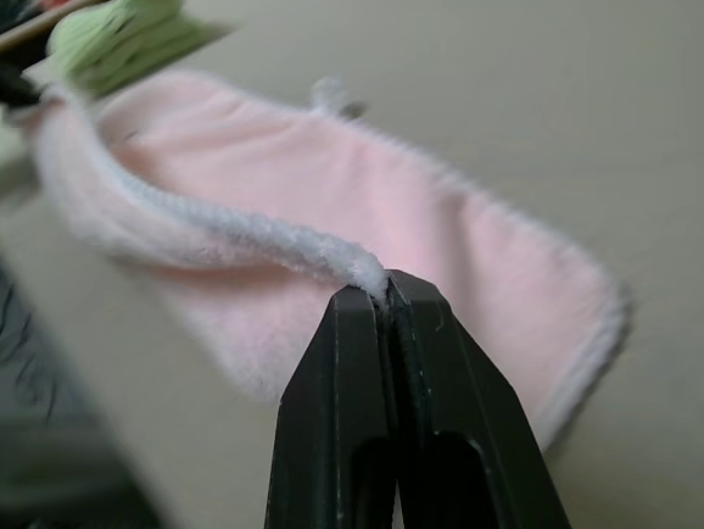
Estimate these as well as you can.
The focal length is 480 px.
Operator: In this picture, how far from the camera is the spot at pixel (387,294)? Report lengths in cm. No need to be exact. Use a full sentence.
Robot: The distance between the lens and the spot at pixel (387,294) is 9 cm.
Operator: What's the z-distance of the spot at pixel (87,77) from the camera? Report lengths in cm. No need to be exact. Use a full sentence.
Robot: The spot at pixel (87,77) is at a depth of 48 cm.
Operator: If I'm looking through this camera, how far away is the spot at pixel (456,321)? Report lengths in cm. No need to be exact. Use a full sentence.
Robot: Along the camera's viewing axis, the spot at pixel (456,321) is 7 cm out.
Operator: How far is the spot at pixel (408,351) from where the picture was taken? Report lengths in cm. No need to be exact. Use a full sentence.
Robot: Relative to the camera, the spot at pixel (408,351) sits at a depth of 7 cm.
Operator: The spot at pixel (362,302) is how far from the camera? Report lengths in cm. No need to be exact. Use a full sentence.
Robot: The spot at pixel (362,302) is at a depth of 8 cm.
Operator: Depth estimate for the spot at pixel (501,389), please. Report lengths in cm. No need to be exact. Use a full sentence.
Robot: The range from the camera to the spot at pixel (501,389) is 7 cm.
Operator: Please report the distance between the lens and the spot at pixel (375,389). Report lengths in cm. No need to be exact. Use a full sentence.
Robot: The camera's distance to the spot at pixel (375,389) comes out to 6 cm.
